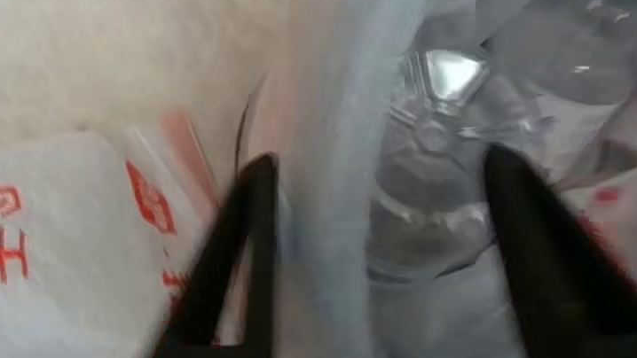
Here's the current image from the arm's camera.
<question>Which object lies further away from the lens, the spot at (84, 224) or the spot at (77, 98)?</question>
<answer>the spot at (77, 98)</answer>
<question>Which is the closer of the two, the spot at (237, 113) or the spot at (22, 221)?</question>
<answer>the spot at (22, 221)</answer>
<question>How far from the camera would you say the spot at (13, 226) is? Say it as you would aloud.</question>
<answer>twenty-three centimetres</answer>
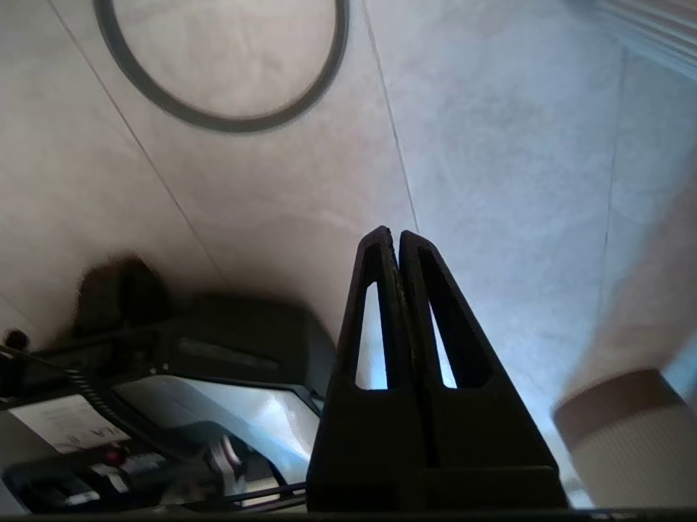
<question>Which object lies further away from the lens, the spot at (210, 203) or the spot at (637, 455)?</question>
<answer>the spot at (637, 455)</answer>
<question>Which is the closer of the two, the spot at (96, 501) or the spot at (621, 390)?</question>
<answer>the spot at (96, 501)</answer>
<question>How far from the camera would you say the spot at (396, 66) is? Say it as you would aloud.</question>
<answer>fifty-four centimetres</answer>
